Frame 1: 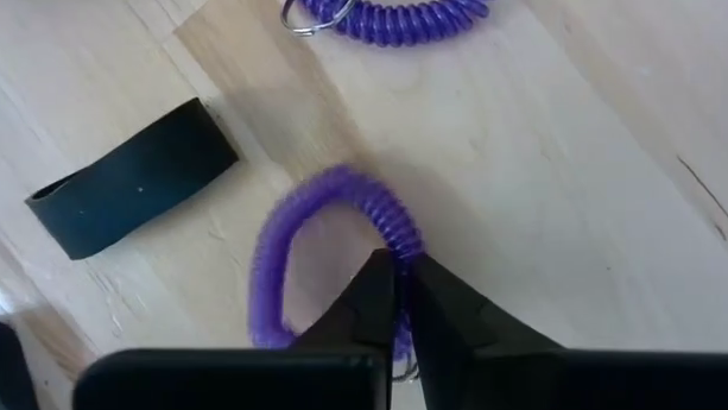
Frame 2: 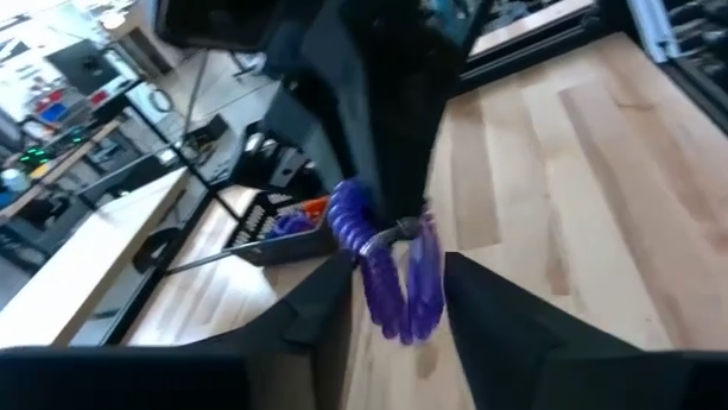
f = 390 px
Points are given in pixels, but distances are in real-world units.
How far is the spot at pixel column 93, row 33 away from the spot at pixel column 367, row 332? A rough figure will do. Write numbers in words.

Three hundred ninety-three centimetres.

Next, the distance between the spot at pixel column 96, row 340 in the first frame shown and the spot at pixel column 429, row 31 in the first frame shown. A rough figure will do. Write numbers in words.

Thirteen centimetres.

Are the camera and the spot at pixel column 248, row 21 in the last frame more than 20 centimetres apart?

No.

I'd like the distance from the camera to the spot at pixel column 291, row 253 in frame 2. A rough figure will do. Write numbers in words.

Forty-six centimetres.

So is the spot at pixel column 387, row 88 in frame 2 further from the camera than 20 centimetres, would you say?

No.

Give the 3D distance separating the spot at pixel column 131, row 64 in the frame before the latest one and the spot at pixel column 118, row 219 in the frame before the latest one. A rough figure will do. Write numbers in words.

Five centimetres.

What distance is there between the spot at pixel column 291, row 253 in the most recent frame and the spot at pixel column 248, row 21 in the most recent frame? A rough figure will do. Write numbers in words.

Thirty-three centimetres.

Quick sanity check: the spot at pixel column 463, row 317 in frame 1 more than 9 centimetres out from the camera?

No.

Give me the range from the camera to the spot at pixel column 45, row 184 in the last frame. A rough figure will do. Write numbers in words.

Two hundred seventy-six centimetres.

